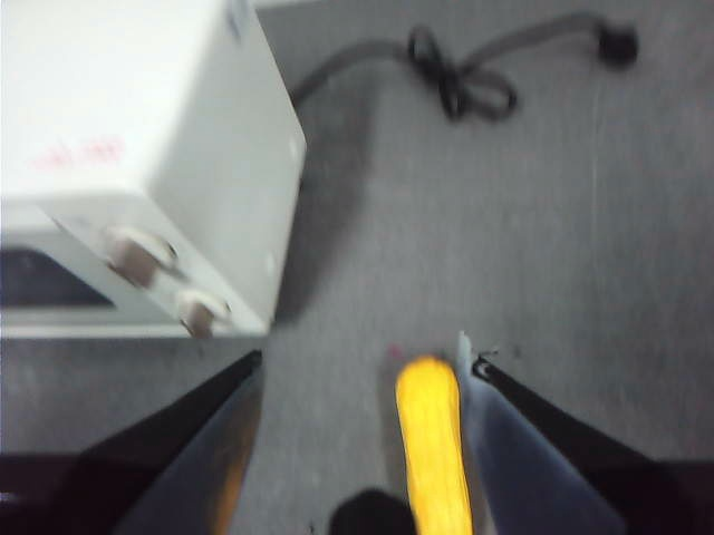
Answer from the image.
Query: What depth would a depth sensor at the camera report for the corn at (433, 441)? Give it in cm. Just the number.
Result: 31.2
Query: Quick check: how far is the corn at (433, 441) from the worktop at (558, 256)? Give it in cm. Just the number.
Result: 18.7
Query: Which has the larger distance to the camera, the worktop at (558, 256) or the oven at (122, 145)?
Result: worktop
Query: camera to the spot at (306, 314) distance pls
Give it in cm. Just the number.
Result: 41.7
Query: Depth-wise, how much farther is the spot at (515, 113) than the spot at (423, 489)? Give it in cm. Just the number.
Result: 19.5
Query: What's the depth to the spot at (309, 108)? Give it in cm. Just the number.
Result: 54.8
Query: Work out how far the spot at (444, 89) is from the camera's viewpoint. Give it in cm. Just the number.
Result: 50.5
